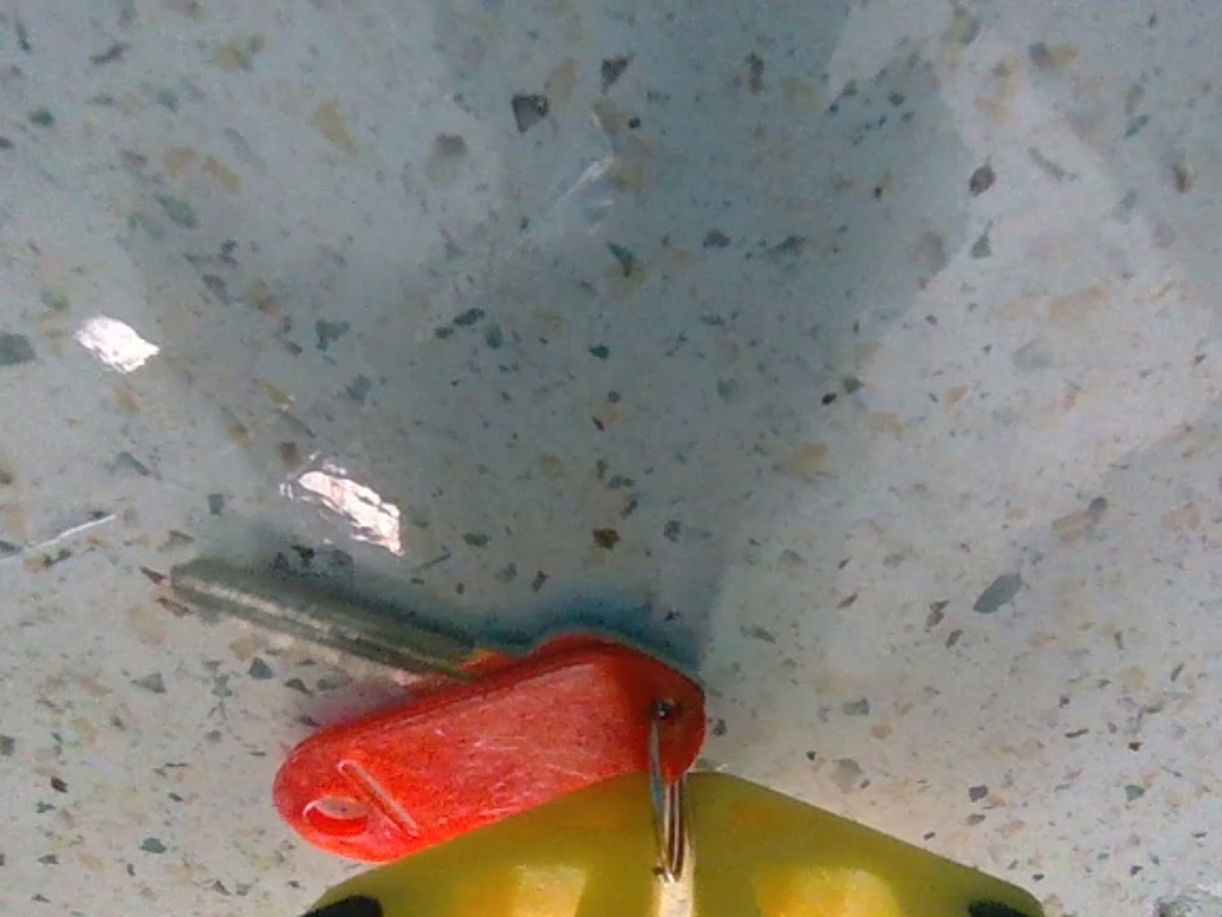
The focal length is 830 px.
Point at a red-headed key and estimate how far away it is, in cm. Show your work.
Pixel: (482, 750)
Edges: (274, 801), (698, 689)
Size in the image = sqrt((698 - 274)**2 + (801 - 689)**2) = 439 px
Physical size ~ 5.0 cm
Depth = focal length * physical size / size in the image = 830 * 5.0 / 439 = 9.5 cm
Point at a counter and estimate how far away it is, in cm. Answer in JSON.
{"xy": [938, 319], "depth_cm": 7.2}
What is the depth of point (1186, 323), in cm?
7.3
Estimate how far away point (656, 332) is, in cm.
7.1
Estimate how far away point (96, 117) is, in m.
0.06
